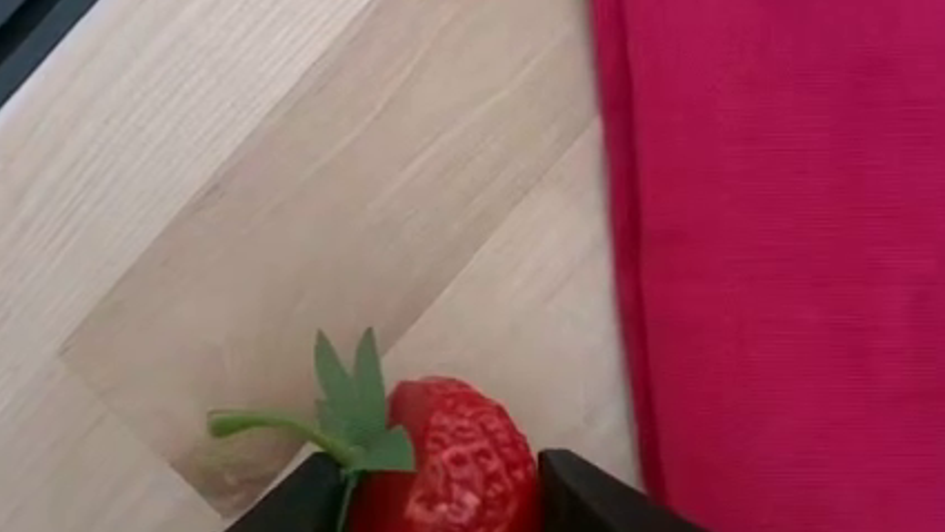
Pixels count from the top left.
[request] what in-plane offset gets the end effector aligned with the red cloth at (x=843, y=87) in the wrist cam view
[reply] 6.7 cm to the right, 5.6 cm up.
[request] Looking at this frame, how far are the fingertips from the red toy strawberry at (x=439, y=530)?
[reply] Around 1.9 cm.
